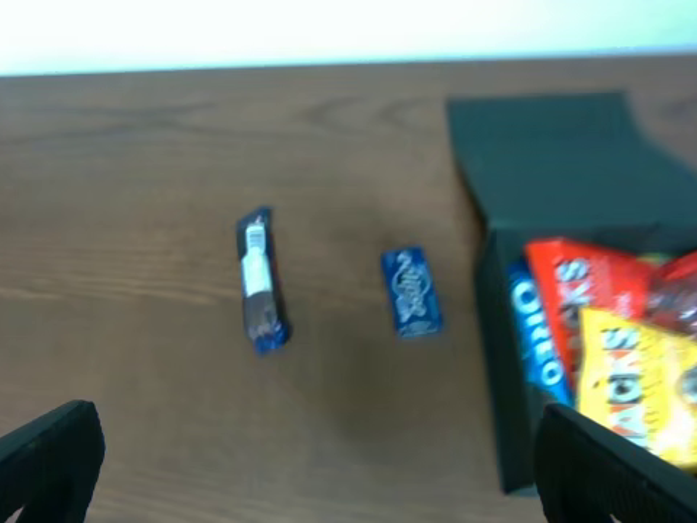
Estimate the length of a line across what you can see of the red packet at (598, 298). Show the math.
Actual size: about 7.7 cm
Endpoints: (547, 315), (649, 282)
Size in pixels = sqrt((649 - 547)^2 + (315 - 282)^2) = 107 px
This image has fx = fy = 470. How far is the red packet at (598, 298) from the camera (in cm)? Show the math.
Distance from the camera = focal length * actual size / size in pixels = 470 * 7.7 / 107 = 33.8 cm
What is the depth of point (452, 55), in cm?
59.9
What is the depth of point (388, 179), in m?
0.50
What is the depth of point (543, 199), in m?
0.39
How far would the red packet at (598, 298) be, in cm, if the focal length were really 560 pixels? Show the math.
Distance from the camera = focal length * actual size / size in pixels = 560 * 7.7 / 107 = 40.3 cm
